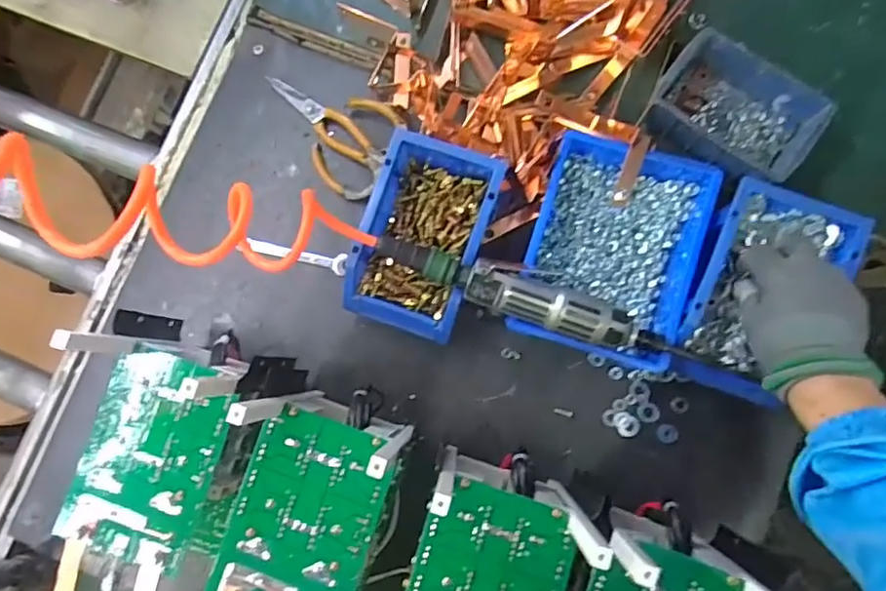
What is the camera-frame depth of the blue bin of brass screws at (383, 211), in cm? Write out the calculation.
Edge pixels: (453, 145), (388, 325)
Real size across the view ≈ 18.8 cm
Size in the image = √((453 - 388)² + (325 - 145)²) = 191 px
Focal length ≈ 570 px
Distance = focal length · real size / size in the image = 570 · 18.8 / 191 = 56.1 cm
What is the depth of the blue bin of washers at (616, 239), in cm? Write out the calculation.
Edge pixels: (656, 152), (598, 355)
Real size across the view ≈ 20.1 cm
Size in the image = √((656 - 598)² + (355 - 152)²) = 211 px
Distance = focal length · real size / size in the image = 570 · 20.1 / 211 = 54.3 cm
